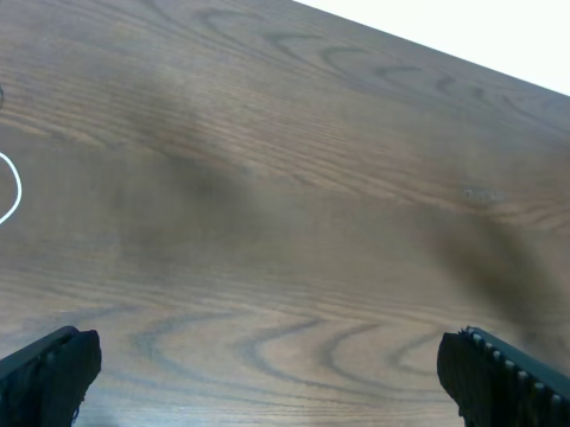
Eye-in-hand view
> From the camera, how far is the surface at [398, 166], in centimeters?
~60.7cm.
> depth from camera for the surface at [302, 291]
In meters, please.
~0.475m.
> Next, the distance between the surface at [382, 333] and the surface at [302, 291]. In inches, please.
~4.7in.
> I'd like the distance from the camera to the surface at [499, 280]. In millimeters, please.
~601mm.
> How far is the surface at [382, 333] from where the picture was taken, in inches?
~19.5in.
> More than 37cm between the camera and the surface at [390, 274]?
Yes.
